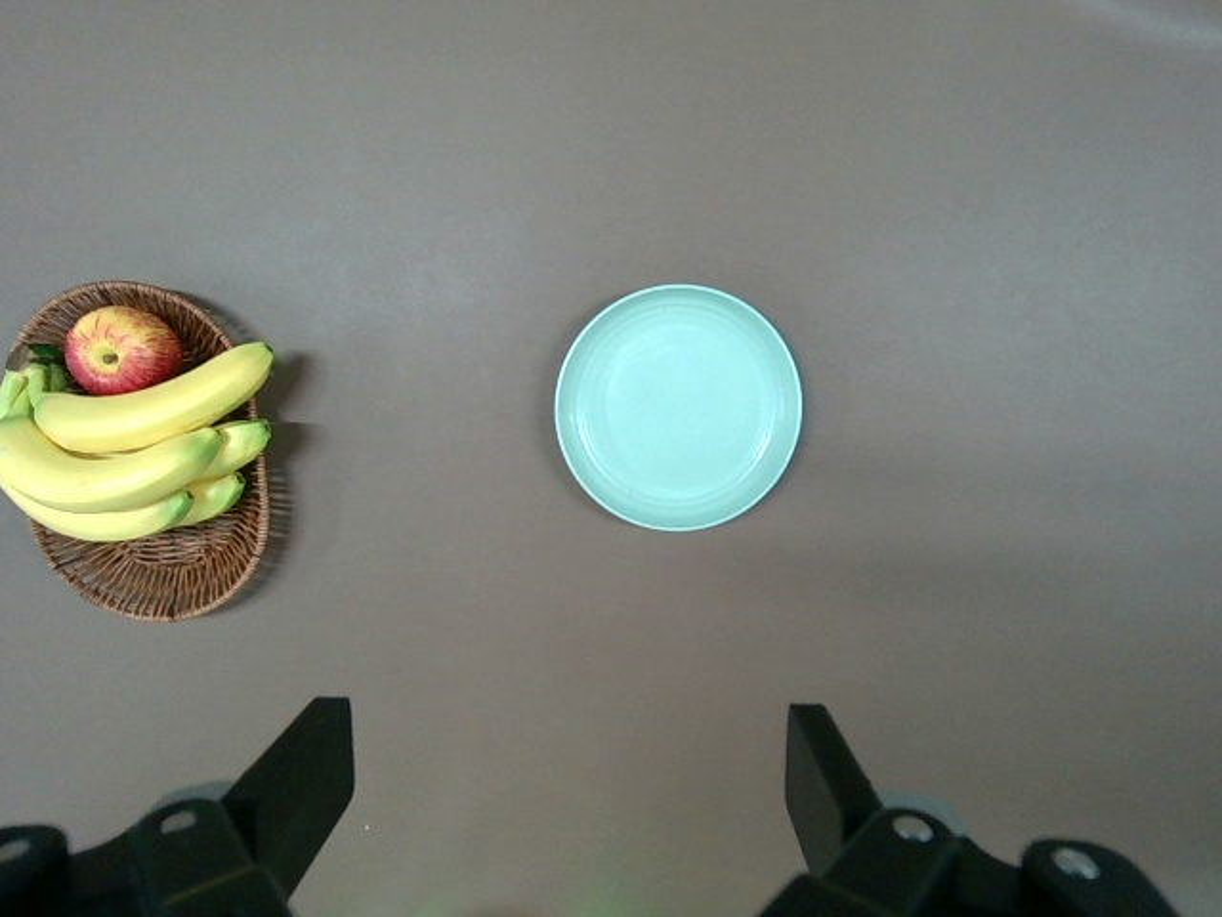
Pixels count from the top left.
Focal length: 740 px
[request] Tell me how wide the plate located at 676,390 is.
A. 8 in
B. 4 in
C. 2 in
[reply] A. 8 in
